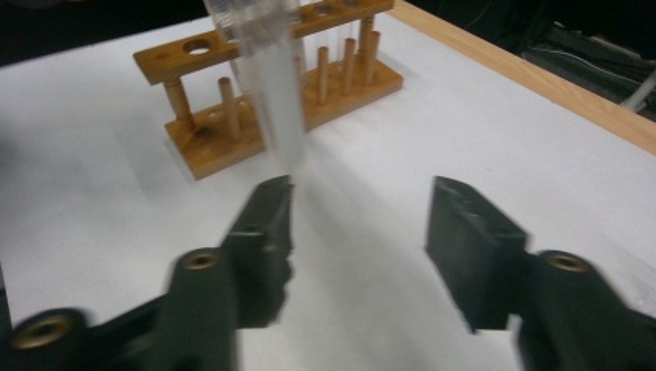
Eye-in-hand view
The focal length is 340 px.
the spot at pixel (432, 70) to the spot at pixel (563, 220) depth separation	135 mm.
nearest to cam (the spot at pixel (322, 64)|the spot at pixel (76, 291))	The spot at pixel (76, 291).
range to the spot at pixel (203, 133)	296 mm.
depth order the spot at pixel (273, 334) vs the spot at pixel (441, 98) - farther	The spot at pixel (441, 98).
